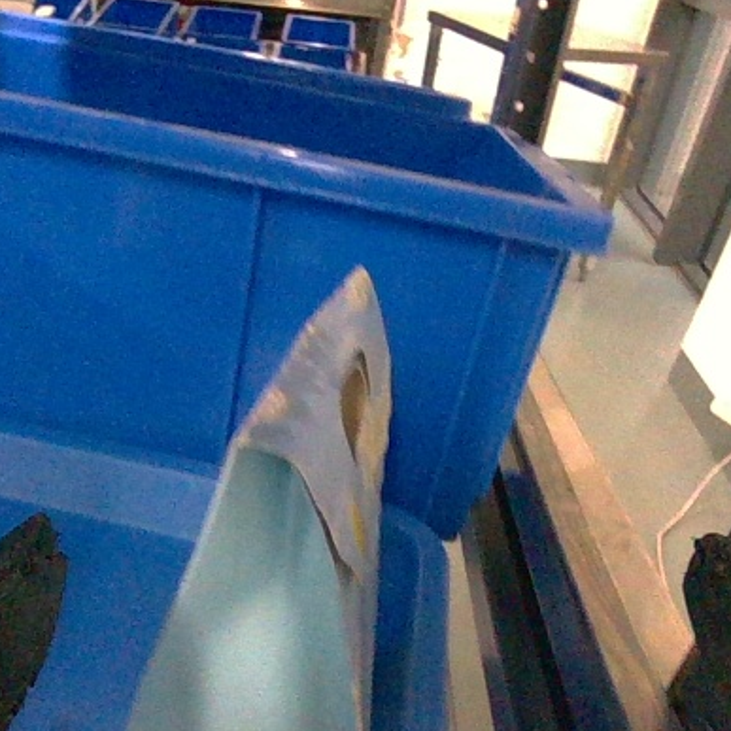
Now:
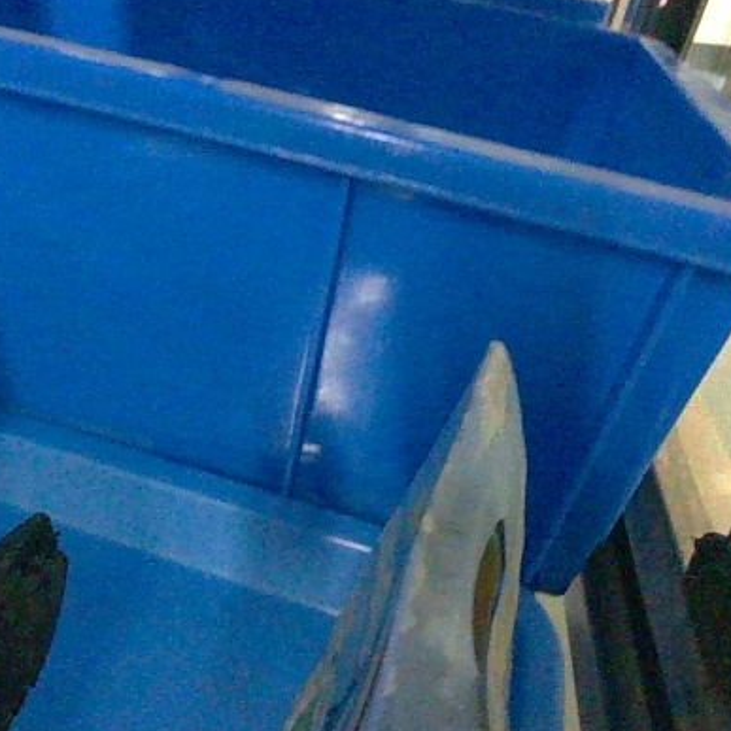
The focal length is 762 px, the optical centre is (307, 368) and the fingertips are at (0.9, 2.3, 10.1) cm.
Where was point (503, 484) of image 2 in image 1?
[364, 335]
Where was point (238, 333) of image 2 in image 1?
[181, 325]
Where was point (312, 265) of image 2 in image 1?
[236, 263]
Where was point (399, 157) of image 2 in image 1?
[296, 171]
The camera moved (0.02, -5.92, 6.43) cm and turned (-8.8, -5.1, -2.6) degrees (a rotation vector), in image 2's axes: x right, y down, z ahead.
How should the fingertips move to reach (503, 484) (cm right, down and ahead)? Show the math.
Same point in image 1: (364, 335)
Lens distortion: small
With the camera's turn undone = (364, 335) rotated by (8.8, 5.1, 2.6) degrees = (439, 219)
Parallax in y = 219 - 484 = -265 px
Pixels from centre = 219 - 368 = -149 px
Depth = (focal length * move down - pixels from centre * move ahead) / parallax = (762 * (-5.92) - (-149) * 6.43) / (-265) = (-4511.04 - (-958.07)) / (-265) = -3552.97 / (-265) = 13.4 cm
Right of the camera = (x - centre x) * depth / focal length = (503 - 307) * 13.4 / 762 = 3.4 cm
Down from the camera = (y - centre y) * depth / focal length = (484 - 368) * 13.4 / 762 = 2.0 cm
Offset = (right, down, depth) - fingertips = (3.4, 2.0, 13.4) - (0.9, 2.3, 10.1) = (2.5, -0.3, 3.3) cm
Is that point where the fingertips would close? no
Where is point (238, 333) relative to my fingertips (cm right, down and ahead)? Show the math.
Same point in image 1: (181, 325)
Lens distortion: small
With the camera's turn undone = (181, 325) rotated by (8.8, 5.1, 2.6) degrees = (253, 202)
Parallax in y = 202 - 333 = -131 px
Pixels from centre = 202 - 368 = -166 px
Depth = (focal length * move down - pixels from centre * move ahead) / parallax = (762 * (-5.92) - (-166) * 6.43) / (-131) = (-4511.04 - (-1067.38)) / (-131) = -3443.66 / (-131) = 26.3 cm
Right of the camera = (x - centre x) * depth / focal length = (238 - 307) * 26.3 / 762 = -2.4 cm
Down from the camera = (y - centre y) * depth / focal length = (333 - 368) * 26.3 / 762 = -1.2 cm
Offset = (right, down, depth) - fingertips = (-2.4, -1.2, 26.3) - (0.9, 2.3, 10.1) = (-3.3, -3.5, 16.2) cm
Is that point where the fingertips would close? no
